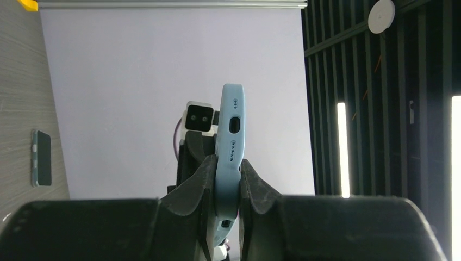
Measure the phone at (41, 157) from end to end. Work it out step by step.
Actual size ~ 14.5 cm
Edges: (41, 131), (41, 185)
Size in pixels = 185 - 131 = 54 px
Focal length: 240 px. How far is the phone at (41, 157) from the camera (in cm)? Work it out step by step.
Depth = focal length * actual size / size in pixels = 240 * 14.5 / 54 = 64.4 cm
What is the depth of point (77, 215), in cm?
3.3
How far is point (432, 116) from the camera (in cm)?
161.0
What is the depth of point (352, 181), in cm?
244.3
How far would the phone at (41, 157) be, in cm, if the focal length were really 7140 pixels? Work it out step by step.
Depth = focal length * actual size / size in pixels = 7140 * 14.5 / 54 = 1917.2 cm
